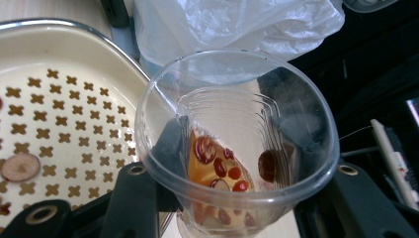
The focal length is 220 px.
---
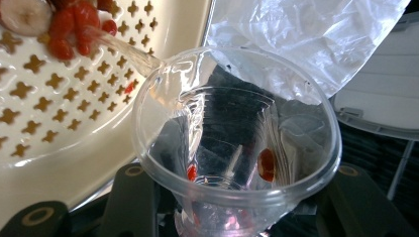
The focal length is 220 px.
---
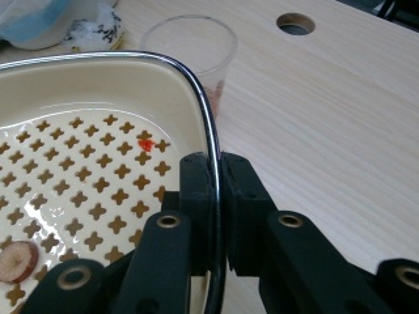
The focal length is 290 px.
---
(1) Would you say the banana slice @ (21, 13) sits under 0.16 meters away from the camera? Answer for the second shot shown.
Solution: yes
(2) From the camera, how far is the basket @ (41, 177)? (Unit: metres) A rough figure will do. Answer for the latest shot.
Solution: It's roughly 0.17 meters from the lens.
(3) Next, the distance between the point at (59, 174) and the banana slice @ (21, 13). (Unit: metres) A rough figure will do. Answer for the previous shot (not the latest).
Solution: About 0.08 meters apart.
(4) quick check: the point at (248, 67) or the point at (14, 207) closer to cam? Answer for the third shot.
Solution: Should be the point at (14, 207).
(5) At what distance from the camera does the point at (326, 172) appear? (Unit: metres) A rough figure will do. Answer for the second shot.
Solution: The camera is 0.07 meters from the point at (326, 172).
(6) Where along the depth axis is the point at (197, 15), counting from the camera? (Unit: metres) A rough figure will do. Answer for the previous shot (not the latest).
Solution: Maybe 0.13 meters.
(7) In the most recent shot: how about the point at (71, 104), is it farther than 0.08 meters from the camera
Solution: yes
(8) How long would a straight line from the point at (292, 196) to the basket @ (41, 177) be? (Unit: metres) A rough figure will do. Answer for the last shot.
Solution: ~0.19 meters
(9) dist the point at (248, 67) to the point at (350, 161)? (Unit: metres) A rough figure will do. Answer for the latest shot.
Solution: I get 0.15 meters.
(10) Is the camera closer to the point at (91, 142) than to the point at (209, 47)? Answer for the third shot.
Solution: yes
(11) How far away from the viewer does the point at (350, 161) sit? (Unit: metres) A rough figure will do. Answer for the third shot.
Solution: The camera is 0.27 meters from the point at (350, 161).
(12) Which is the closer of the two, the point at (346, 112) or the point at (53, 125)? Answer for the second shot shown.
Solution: The point at (53, 125) is closest.
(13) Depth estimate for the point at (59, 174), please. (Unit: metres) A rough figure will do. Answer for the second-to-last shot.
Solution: The point at (59, 174) sits about 0.11 meters away.
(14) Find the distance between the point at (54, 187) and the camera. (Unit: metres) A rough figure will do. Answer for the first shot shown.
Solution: That's 0.12 meters.
